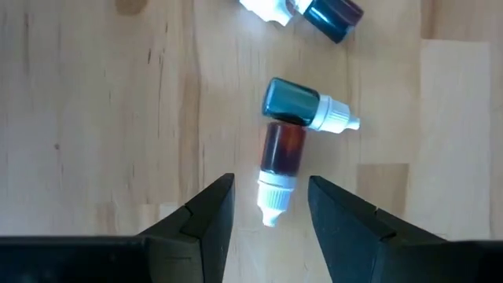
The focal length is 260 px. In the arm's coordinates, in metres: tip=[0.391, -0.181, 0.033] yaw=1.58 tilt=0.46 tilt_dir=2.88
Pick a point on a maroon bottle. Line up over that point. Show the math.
Maroon bottle: pixel (284, 149)
Spot straight below the gripper: (274, 187)
Error right in the picture ≈ 0.004 m
Error up in the picture ≈ 0.017 m
Picture right, in the arm's axes = (cos(yaw), sin(yaw)) = (cos(1.58), sin(1.58)) = (-0.009, 1.000)
Picture up, in the arm's axes = (-sin(yaw), cos(yaw)) = (-1.000, -0.009)
Move = error right · picture right + error up · picture up = 0.004 · (-0.009, 1.000) + 0.017 · (-1.000, -0.009) = (-0.017, 0.004) m
Target = tip + move = (0.391, -0.181) + (-0.017, 0.004) = (0.374, -0.177) m
Distance to move = √((-0.017)² + 0.004²) = 0.017 m
Lined up already (within 0.02 m)? 0.017 < 0.02, so yes
